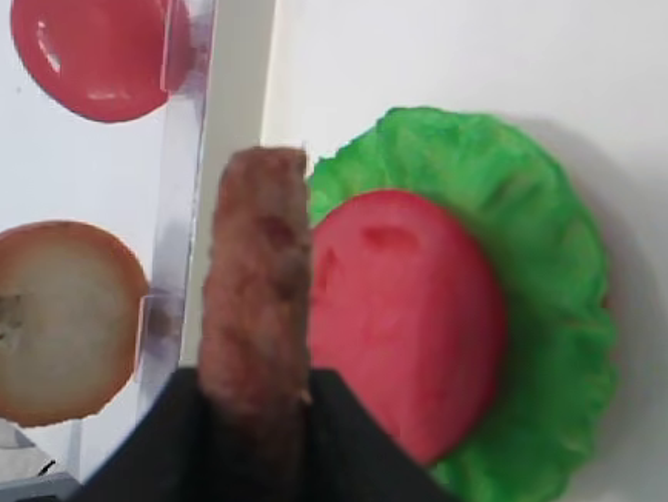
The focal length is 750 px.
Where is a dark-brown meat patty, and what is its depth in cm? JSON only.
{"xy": [256, 285], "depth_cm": 10.1}
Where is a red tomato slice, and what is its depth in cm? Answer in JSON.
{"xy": [407, 319], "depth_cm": 21.0}
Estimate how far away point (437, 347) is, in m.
0.202
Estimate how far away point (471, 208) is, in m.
0.206
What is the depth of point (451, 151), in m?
0.212
